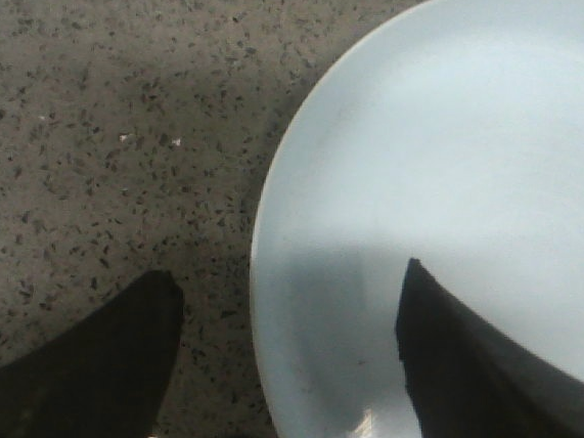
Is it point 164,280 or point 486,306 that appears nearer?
point 164,280

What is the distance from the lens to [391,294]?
0.161m

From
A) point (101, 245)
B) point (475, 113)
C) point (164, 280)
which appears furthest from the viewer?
point (475, 113)

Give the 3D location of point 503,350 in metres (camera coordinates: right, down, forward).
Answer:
(0.035, 0.021, 0.084)

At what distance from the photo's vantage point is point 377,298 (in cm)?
16.0

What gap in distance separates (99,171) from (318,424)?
9.8cm

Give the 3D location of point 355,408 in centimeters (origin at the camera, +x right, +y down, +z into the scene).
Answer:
(1.9, 5.7, 15.4)

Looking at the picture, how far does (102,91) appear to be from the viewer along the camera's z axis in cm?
15.8

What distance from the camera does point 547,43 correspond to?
0.176 metres

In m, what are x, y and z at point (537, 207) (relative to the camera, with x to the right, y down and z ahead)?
(0.083, -0.004, 0.171)

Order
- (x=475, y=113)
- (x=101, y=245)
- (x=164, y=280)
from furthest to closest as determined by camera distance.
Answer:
(x=475, y=113) → (x=101, y=245) → (x=164, y=280)

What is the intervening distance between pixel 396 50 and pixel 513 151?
55mm

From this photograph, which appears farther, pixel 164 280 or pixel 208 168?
pixel 208 168

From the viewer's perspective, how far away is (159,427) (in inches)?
5.76

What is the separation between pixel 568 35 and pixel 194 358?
0.542 ft

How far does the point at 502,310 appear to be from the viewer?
164 millimetres

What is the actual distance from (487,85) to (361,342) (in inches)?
3.87

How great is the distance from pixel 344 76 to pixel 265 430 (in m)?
0.107

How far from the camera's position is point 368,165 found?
163 mm

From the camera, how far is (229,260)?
0.511 ft

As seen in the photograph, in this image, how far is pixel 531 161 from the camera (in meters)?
0.173

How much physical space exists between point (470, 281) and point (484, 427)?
9.0 centimetres

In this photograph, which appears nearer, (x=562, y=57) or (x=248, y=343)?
(x=248, y=343)
